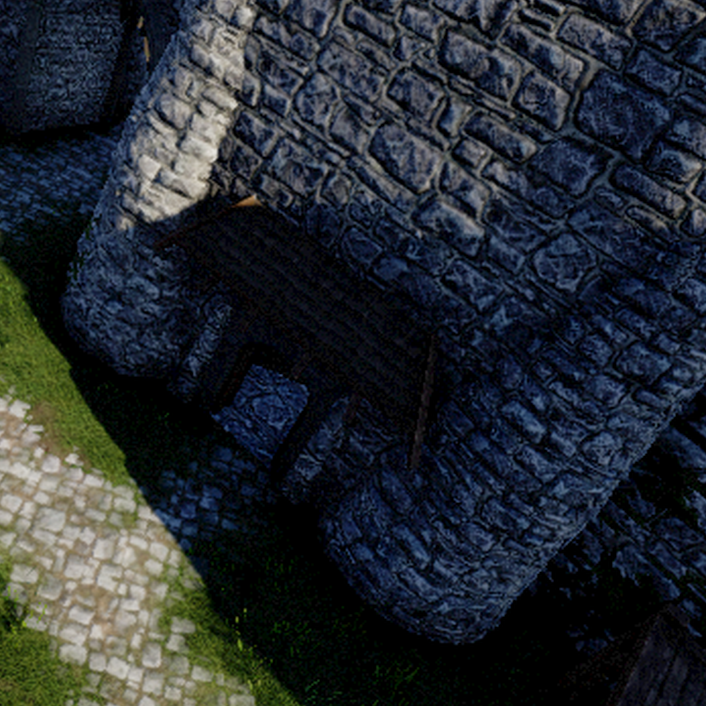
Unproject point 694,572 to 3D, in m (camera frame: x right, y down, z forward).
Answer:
(5.82, 3.72, 12.76)

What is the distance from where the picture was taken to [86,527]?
11465mm

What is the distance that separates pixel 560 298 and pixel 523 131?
2530mm

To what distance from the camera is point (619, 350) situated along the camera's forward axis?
32.3 ft

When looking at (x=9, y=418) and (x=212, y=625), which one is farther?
(x=9, y=418)

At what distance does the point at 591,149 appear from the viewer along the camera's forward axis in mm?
9241

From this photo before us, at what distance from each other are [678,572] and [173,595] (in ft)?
29.3

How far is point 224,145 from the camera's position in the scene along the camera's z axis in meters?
11.8

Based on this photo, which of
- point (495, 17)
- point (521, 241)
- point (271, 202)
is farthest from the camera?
point (271, 202)

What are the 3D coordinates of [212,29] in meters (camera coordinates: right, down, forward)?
(-2.48, -5.72, 10.76)

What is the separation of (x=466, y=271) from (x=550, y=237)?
138 cm

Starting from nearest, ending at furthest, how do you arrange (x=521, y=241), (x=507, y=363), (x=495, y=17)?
(x=495, y=17) < (x=521, y=241) < (x=507, y=363)

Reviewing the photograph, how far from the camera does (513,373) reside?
425 inches

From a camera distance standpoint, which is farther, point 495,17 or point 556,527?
point 556,527

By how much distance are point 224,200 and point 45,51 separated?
10905mm

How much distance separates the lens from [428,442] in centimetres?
1198

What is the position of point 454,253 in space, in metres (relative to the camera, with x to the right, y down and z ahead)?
(1.57, -1.65, 10.69)

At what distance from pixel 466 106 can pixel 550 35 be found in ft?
4.63

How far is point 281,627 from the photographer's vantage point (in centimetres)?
1155

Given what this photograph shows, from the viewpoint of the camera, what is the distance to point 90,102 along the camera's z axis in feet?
69.1

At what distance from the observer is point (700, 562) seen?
41.5 ft

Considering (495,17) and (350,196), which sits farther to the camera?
(350,196)

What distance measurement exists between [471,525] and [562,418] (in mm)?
2501
